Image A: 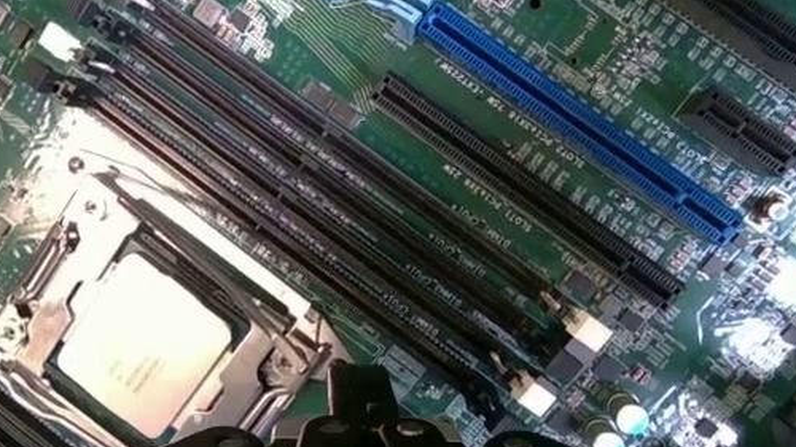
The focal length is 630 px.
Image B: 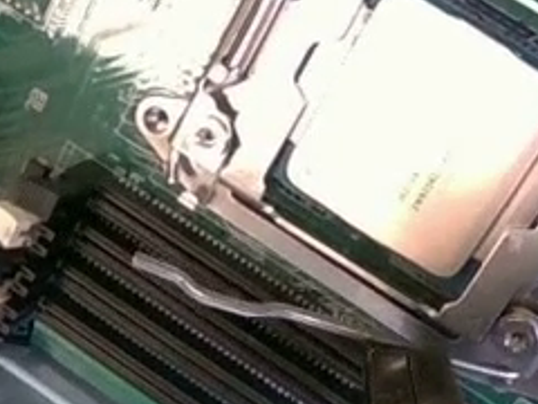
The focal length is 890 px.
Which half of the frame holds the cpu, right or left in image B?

Right

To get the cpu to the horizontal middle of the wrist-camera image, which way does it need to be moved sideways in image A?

Right

